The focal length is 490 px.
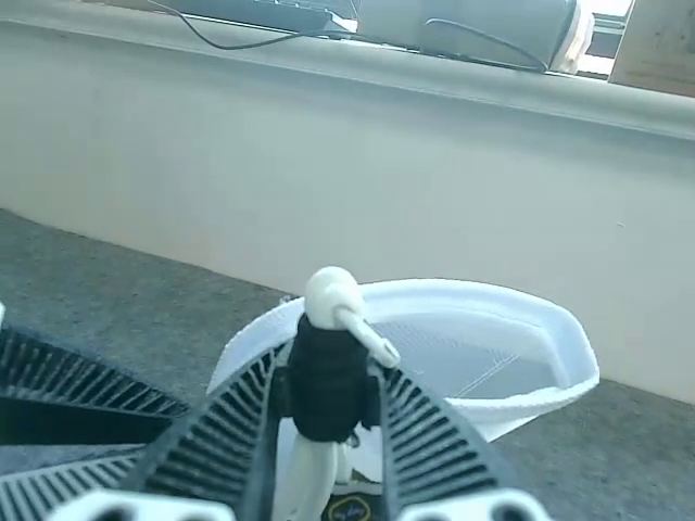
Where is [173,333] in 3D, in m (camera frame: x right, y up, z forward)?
(-0.178, -0.069, 0.465)

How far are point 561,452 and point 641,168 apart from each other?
245mm

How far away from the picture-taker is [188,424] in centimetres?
8.9

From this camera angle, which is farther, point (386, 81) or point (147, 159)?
point (147, 159)

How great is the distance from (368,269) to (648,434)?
0.980 feet

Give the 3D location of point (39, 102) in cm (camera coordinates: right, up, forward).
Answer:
(-36.2, 17.9, 55.3)

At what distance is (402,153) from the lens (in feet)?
1.538

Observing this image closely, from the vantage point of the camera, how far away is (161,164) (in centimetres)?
54.4

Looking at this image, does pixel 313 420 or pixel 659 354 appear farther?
pixel 659 354

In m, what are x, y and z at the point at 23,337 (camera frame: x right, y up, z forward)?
(-0.088, -0.020, 0.129)

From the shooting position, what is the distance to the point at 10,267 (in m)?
0.535

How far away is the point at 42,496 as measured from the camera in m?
0.108

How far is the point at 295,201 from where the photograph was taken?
51.9 cm

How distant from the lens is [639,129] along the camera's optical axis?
384mm

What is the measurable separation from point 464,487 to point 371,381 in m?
0.036

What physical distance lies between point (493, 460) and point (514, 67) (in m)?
0.372

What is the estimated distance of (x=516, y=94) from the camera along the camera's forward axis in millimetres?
398

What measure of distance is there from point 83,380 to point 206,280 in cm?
44.6

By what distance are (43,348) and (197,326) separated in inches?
14.25

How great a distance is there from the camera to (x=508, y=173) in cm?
45.1

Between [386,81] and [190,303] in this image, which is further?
[190,303]

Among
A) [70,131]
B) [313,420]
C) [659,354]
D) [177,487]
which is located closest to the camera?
[177,487]

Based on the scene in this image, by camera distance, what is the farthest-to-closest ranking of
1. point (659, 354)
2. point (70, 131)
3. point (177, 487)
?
point (70, 131) > point (659, 354) > point (177, 487)
